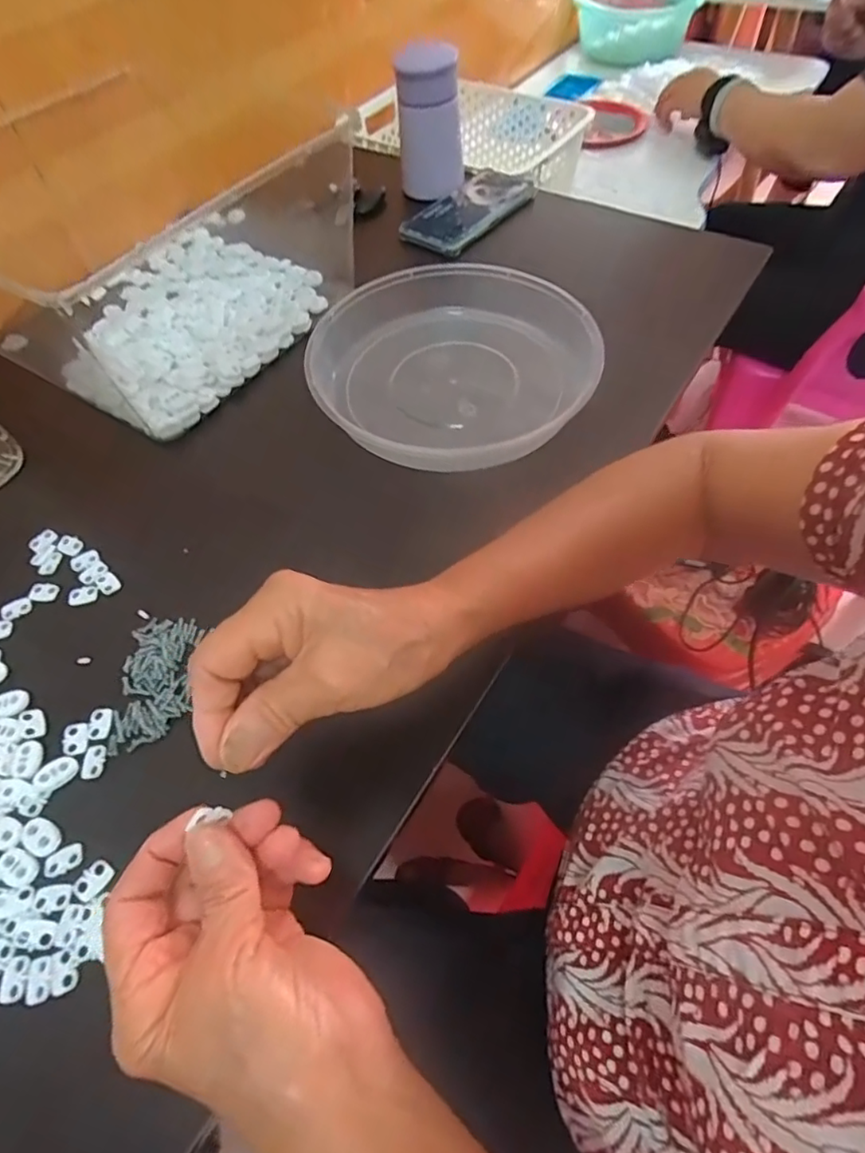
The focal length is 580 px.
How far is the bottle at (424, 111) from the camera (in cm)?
62.2
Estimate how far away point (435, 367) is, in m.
0.458
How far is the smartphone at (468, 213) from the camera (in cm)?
63.8
